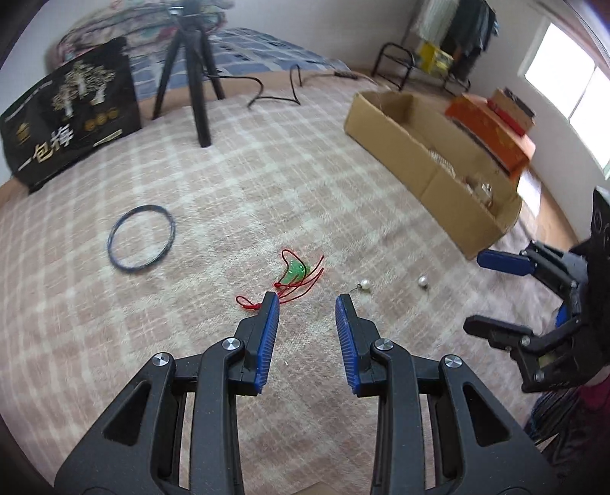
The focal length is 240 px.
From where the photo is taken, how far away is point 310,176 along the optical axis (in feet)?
0.804

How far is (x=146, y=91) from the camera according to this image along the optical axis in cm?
33.9

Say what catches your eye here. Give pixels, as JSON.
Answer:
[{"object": "red cord", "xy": [296, 271]}, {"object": "dark bangle", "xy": [141, 238]}]

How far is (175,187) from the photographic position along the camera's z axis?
205 millimetres

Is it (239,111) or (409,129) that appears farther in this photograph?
(409,129)

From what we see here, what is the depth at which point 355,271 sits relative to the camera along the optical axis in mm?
194

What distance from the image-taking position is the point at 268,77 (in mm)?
389

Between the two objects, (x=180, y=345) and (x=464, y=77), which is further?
(x=464, y=77)

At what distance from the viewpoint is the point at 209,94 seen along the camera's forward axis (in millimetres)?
319

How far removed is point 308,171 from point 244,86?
254mm

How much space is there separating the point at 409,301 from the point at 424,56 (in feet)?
7.435

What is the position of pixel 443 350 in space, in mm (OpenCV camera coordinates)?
(123, 99, 167)

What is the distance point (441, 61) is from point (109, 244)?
2.487 metres

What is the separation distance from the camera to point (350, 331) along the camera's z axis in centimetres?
8.9

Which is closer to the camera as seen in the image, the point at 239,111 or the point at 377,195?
the point at 377,195

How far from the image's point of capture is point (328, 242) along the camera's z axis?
204 mm

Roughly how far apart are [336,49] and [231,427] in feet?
6.941

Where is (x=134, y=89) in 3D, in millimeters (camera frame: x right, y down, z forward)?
(-230, -203, 202)
